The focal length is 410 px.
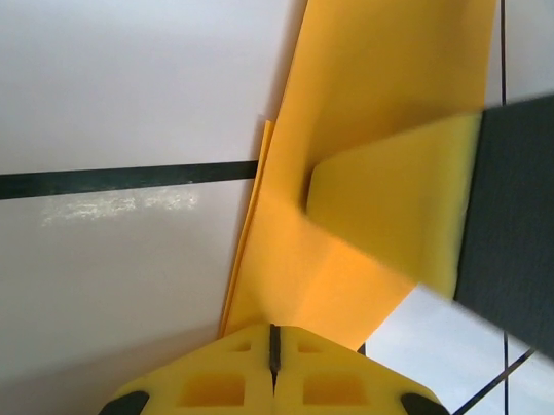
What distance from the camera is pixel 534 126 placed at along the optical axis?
0.070 m

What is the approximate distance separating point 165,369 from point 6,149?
4.5 centimetres

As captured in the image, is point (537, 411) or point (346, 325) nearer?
point (346, 325)

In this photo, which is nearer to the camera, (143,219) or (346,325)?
(143,219)

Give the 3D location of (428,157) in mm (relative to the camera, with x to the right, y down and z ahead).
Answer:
(28, -9, 77)

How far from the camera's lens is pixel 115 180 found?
0.073 metres

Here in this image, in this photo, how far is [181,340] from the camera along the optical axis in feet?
0.273

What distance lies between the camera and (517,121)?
7.1cm

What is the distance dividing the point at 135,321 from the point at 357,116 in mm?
77

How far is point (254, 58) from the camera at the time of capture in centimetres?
9.1

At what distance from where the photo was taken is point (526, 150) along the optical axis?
0.070 m

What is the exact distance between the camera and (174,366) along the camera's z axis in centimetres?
7.2

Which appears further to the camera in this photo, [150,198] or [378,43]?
[378,43]

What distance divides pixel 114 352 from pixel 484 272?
0.068 m

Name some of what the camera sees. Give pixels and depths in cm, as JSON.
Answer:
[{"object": "table", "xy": [96, 53], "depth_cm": 7.0}]

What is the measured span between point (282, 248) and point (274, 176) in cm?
1.7

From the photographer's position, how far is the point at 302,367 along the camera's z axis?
0.072 meters

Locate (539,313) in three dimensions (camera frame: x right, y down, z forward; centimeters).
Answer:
(4.4, 1.8, 6.9)
